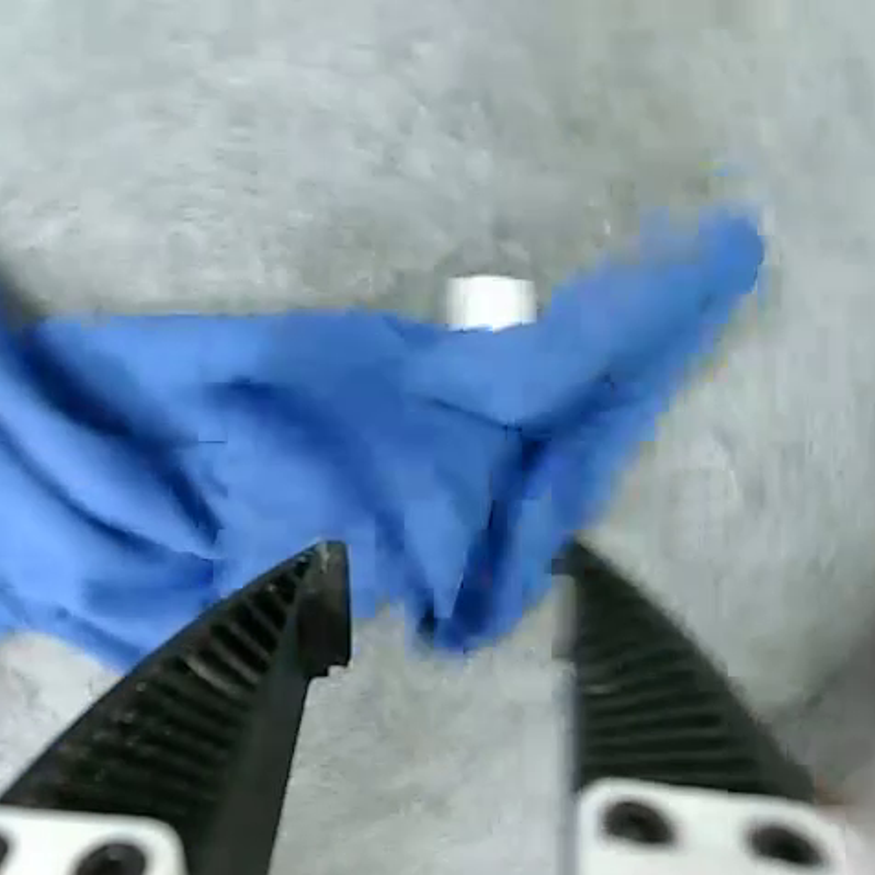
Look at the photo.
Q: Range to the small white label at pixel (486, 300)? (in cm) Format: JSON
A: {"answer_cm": 27}
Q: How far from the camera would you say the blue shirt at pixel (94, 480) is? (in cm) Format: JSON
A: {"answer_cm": 26}
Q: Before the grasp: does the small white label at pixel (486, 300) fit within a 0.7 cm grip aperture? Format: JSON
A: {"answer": false}
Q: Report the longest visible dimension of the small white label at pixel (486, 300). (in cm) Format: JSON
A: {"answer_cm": 3}
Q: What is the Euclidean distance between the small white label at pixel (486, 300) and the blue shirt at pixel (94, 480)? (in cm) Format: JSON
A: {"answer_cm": 14}
